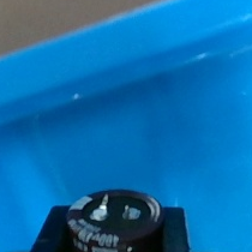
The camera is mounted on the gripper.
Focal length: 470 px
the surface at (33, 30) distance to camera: 17.1 cm
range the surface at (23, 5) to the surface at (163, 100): 6.2 cm
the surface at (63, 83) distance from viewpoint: 13.4 cm
